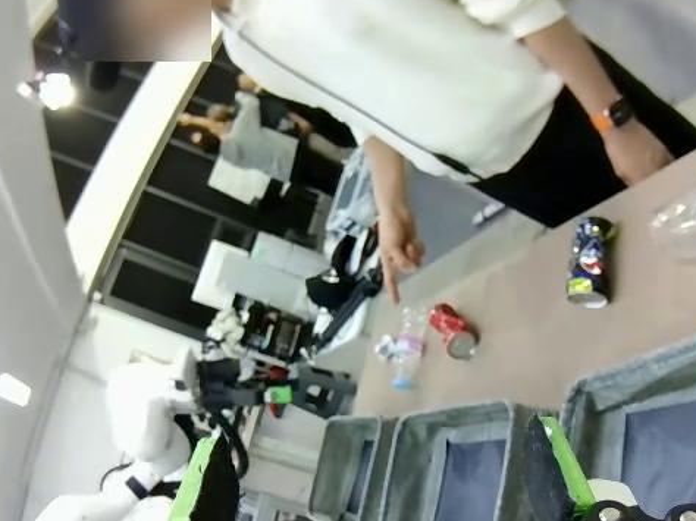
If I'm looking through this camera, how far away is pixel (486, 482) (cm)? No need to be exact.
Roughly 68 cm from the viewpoint.
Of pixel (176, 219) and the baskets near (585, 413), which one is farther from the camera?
It would be pixel (176, 219).
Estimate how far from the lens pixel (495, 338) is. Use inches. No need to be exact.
32 in, roughly.
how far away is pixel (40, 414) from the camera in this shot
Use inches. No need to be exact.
Around 183 in.
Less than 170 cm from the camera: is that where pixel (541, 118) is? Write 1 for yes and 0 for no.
1
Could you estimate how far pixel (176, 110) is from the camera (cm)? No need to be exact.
Estimated at 598 cm.
